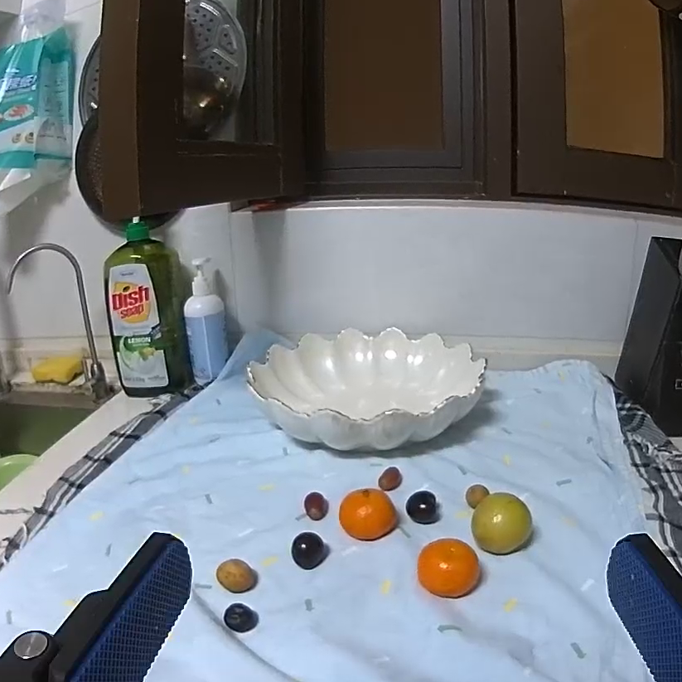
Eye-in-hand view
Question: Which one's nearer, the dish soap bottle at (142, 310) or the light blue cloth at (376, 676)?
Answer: The light blue cloth

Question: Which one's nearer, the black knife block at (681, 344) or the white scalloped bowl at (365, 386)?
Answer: The black knife block

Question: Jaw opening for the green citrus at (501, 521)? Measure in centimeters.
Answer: 4.9 centimeters

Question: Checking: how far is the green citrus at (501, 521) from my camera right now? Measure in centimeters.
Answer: 37.9 centimeters

